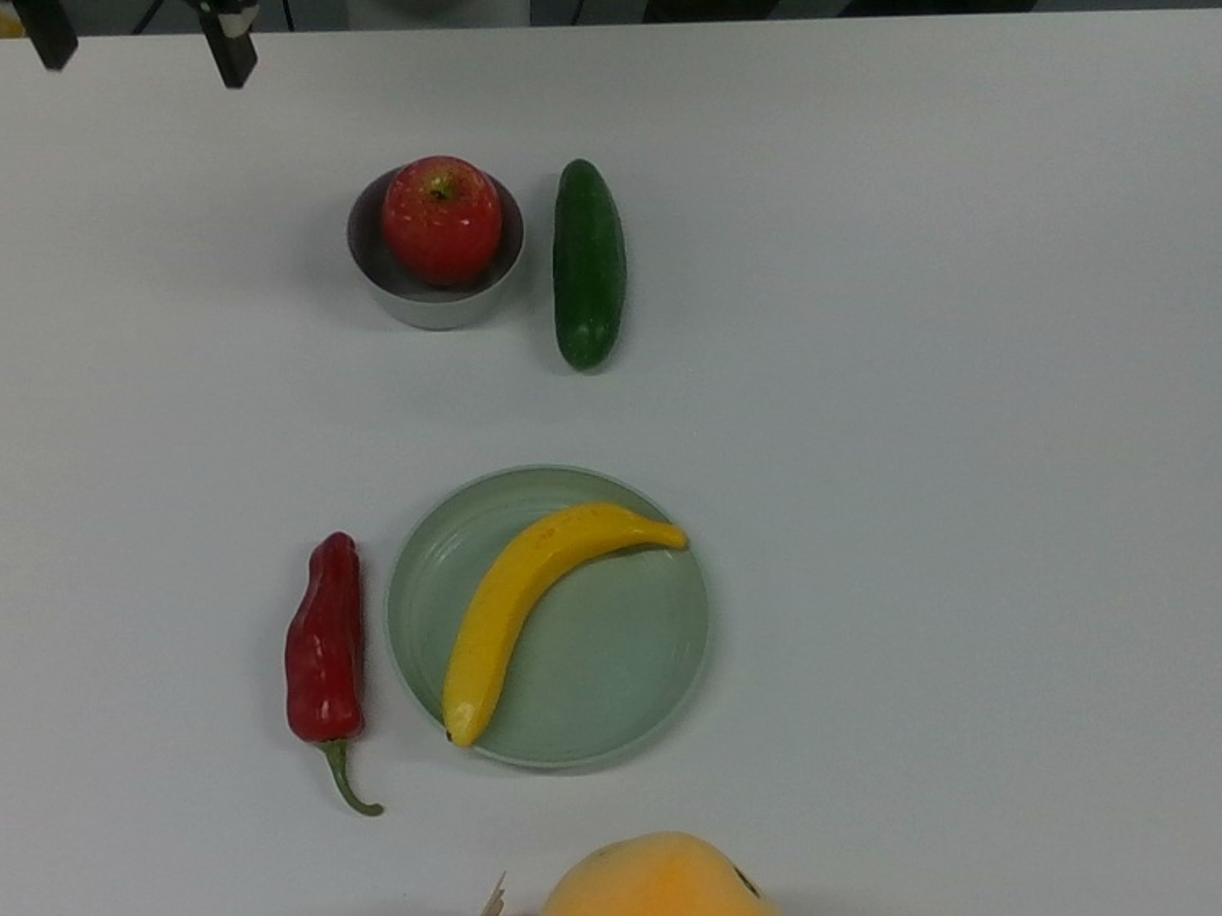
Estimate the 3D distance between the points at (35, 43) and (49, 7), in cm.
1.7
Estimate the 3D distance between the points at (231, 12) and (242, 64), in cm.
2.7
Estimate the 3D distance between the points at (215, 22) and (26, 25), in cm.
9.6
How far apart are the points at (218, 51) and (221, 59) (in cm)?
0.4
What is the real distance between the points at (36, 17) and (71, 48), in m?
0.03
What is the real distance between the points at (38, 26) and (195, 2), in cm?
9.2
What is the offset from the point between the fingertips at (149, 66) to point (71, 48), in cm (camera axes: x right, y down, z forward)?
-3.9, -1.3, 1.3
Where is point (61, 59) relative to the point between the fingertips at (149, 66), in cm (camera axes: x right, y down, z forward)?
-4.2, -0.6, 0.8
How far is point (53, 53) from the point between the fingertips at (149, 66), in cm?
4.4
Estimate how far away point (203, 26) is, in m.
0.61
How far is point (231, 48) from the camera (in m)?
0.62
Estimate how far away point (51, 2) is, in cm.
65.0
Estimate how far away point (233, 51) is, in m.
0.62
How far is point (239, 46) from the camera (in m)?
0.62
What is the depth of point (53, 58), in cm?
65.7
